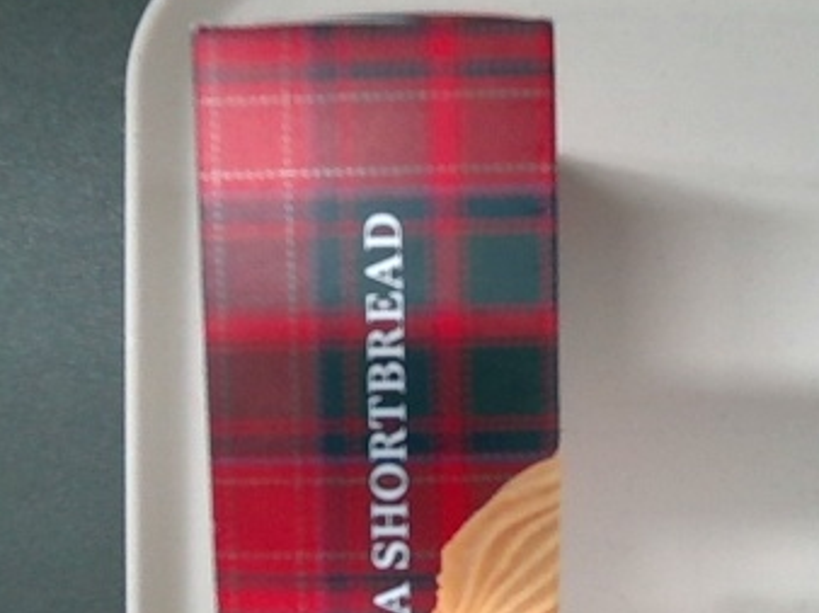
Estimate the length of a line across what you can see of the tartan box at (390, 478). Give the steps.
True span ≈ 3.4 cm
Opposite edges: (215, 481), (513, 476)
Span in pixels = √((513 - 215)² + (481 - 476)²) = 298 px
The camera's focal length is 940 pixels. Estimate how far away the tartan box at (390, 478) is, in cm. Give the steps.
Depth = focal length × true span / span in pixels = 940 × 3.4 / 298 = 10.7 cm
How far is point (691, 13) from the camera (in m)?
0.204
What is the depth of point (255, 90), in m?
0.106
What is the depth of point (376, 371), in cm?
10.8
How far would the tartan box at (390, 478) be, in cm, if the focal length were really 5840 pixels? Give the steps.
Depth = focal length × true span / span in pixels = 5840 × 3.4 / 298 = 66.6 cm
